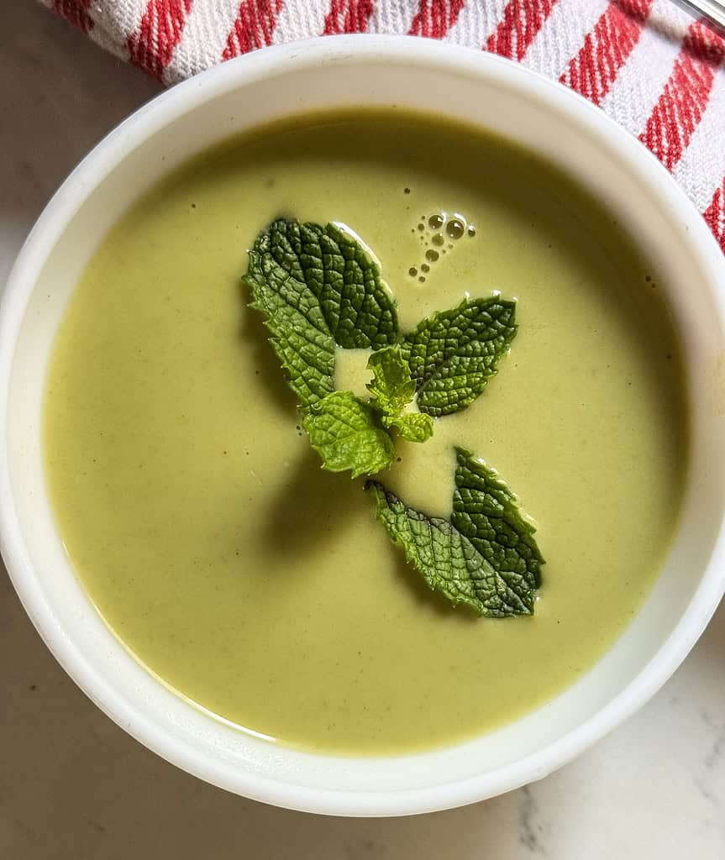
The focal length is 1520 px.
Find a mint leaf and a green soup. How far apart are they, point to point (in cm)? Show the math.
Mint leaf: at (317, 299), depth ≈ 22.8 cm
Green soup: at (307, 535), depth ≈ 23.1 cm
Difference in the image plane ≈ 3.6 cm
Depth difference = 23.1 - 22.8 = 0.3 cm
Distance = √(difference in the image plane² + depth difference²) = √(3.6² + 0.3²) = 3.6 cm
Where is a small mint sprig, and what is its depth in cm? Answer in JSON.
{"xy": [405, 369], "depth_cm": 22.2}
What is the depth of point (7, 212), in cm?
24.6
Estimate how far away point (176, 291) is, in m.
0.23
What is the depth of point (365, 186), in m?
0.23
